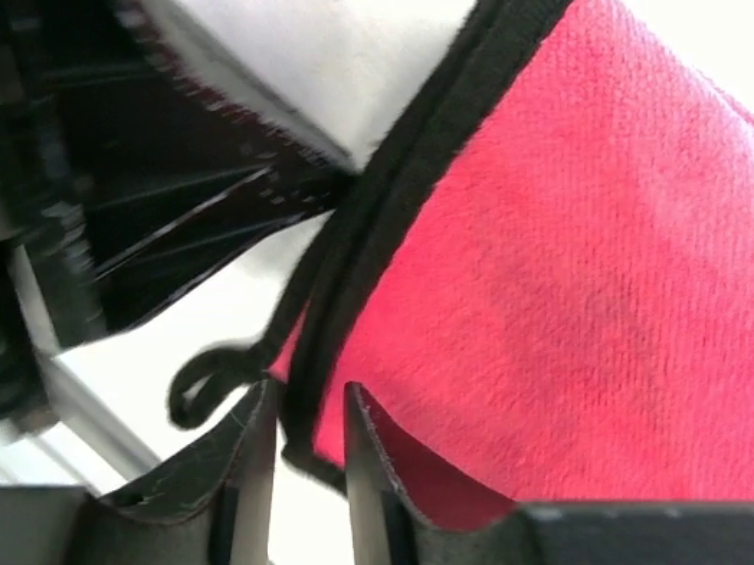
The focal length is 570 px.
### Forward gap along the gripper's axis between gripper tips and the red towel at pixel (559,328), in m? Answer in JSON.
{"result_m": 0.015}

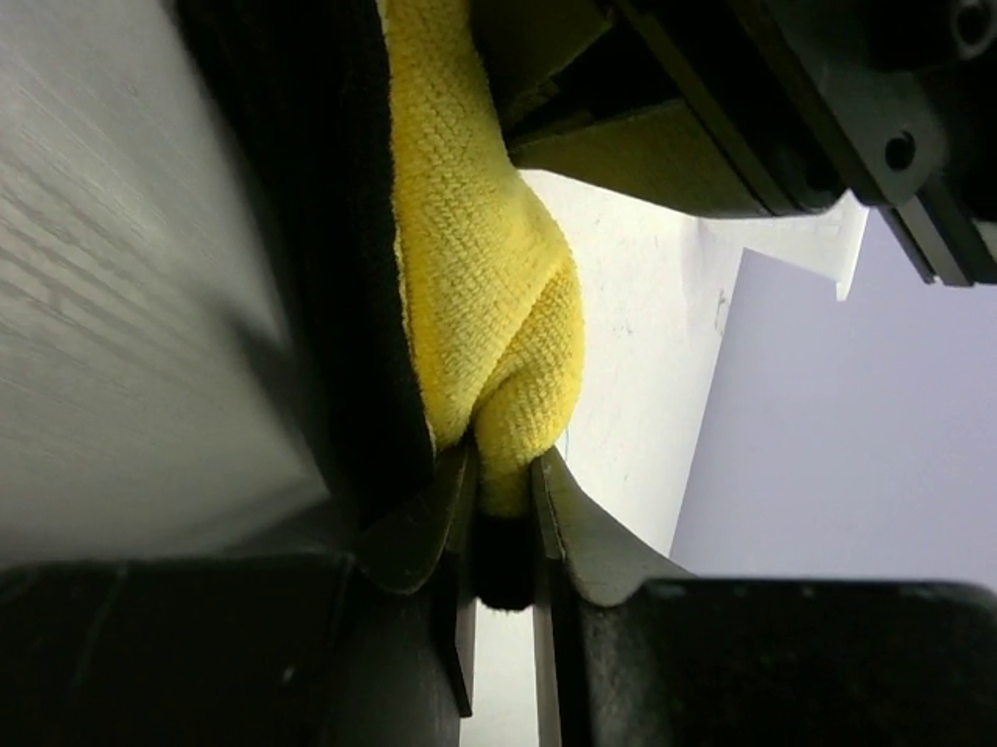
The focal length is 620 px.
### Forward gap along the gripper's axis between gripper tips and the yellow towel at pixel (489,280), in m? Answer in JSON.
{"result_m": 0.008}

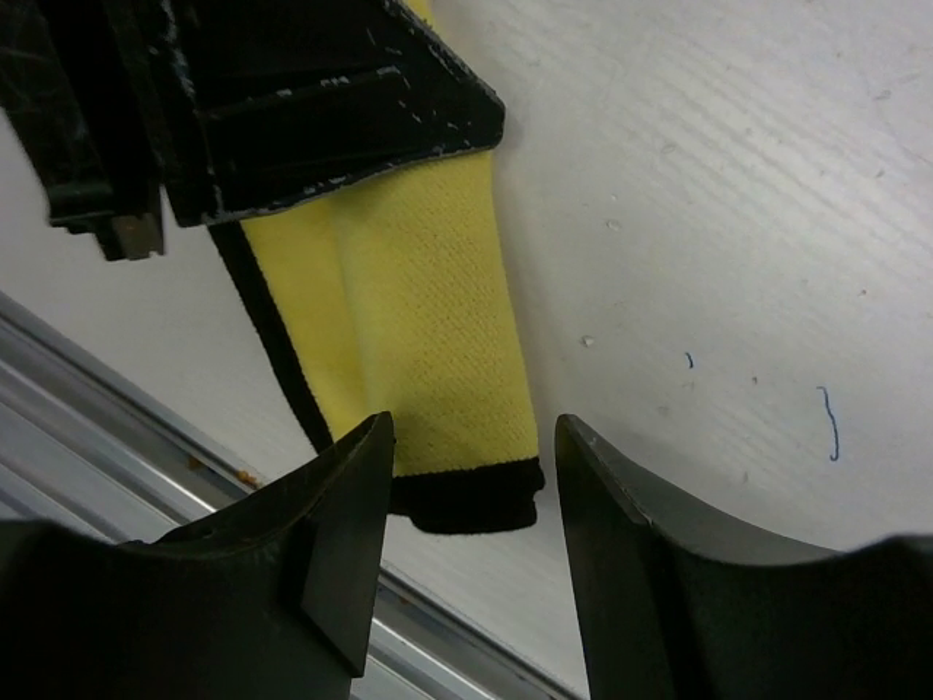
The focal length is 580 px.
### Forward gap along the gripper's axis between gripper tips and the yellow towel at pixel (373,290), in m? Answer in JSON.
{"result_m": 0.033}

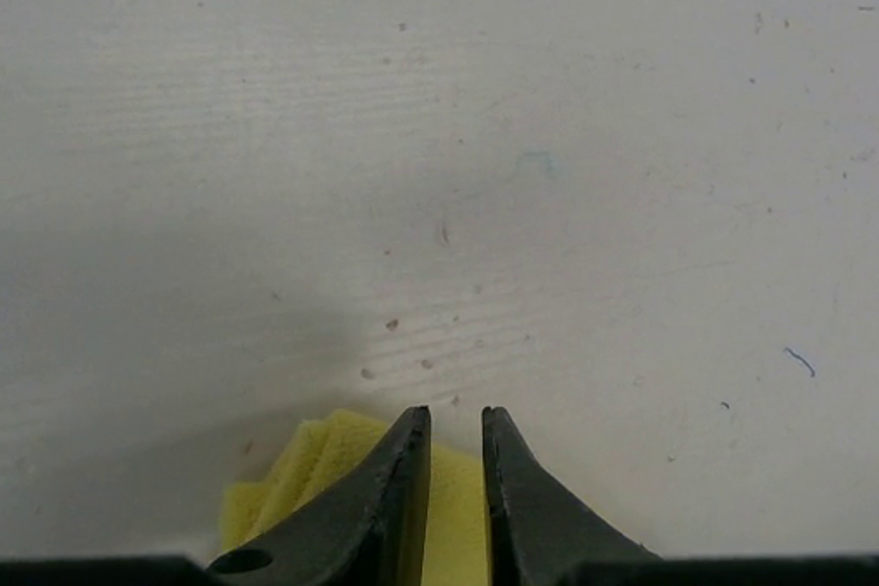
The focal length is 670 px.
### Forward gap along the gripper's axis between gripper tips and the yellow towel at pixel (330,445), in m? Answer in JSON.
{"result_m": 0.009}

